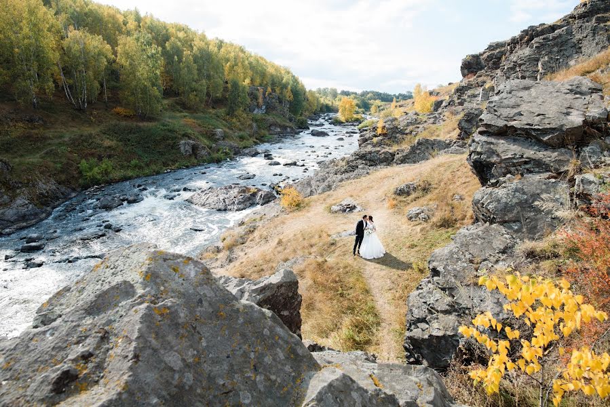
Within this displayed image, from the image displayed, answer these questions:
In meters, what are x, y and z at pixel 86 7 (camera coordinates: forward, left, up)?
(75.50, 54.24, 48.76)

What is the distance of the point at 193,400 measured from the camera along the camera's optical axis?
324 centimetres

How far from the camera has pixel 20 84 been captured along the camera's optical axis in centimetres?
4309

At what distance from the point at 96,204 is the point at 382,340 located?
121ft

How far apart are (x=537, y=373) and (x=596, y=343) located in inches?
47.3

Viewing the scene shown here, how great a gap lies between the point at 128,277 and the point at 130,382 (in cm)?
148

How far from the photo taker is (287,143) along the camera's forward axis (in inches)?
3031

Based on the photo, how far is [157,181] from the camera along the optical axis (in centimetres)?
4475

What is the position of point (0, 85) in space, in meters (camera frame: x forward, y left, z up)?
(46.91, 46.99, 18.16)

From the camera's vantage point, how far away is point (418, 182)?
976 inches

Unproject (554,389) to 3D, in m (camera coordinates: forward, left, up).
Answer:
(3.65, -3.00, -2.23)

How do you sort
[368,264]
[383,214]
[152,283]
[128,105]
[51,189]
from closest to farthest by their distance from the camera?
[152,283], [368,264], [383,214], [51,189], [128,105]

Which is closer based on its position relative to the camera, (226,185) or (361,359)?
(361,359)

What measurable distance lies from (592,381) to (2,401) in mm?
6450

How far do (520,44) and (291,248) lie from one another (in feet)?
183

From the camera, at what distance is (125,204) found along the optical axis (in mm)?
35750

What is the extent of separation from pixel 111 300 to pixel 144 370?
3.95 ft

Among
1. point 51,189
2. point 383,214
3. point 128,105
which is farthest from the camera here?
point 128,105

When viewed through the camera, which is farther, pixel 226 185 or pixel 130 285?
pixel 226 185

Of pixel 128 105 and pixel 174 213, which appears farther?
pixel 128 105

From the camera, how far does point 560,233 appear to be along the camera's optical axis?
337 inches

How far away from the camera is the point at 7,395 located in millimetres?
2857

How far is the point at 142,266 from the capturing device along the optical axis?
4.16 m
